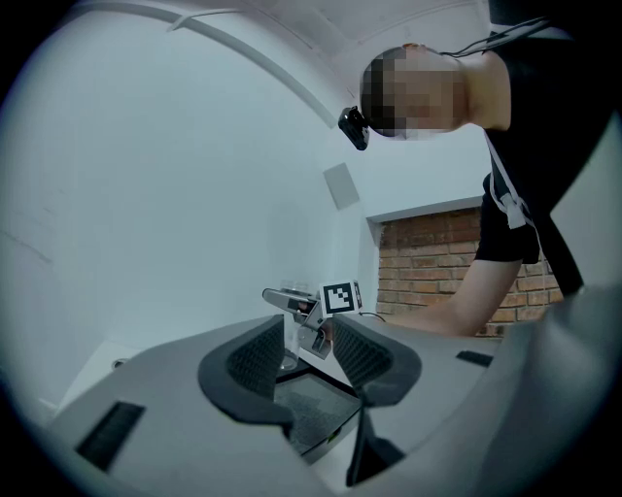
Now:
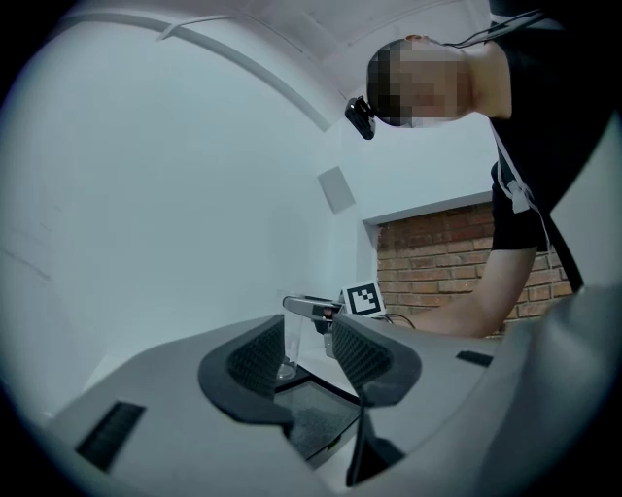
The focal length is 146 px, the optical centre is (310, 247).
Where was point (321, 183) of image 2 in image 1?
[326, 179]
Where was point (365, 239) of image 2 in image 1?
[368, 236]
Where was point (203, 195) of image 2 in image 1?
[210, 184]
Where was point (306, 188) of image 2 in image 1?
[311, 183]
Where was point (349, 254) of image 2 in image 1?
[352, 251]
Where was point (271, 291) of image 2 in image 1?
[273, 284]
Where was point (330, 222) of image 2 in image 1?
[334, 218]
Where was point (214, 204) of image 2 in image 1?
[220, 194]
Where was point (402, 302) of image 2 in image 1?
[402, 300]
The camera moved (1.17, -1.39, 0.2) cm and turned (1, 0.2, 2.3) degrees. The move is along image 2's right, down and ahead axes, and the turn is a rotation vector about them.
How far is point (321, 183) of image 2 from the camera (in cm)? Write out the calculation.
In image 1: (326, 179)
Lens distortion: small
Corrected for the turn = (326, 179) rotated by (-1, -0.2, -2.3) degrees = (323, 182)
Parallax in x = 323 − 321 = 2 px, too small to triangulate
Depth by eye ≈ 76.4 cm
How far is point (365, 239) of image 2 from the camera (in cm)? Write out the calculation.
In image 1: (368, 236)
Lens distortion: small
Corrected for the turn = (368, 236) rotated by (-1, -0.2, -2.3) degrees = (367, 236)
Parallax in y = 236 − 239 = -3 px, too small to triangulate
Depth by eye ≈ 72.8 cm
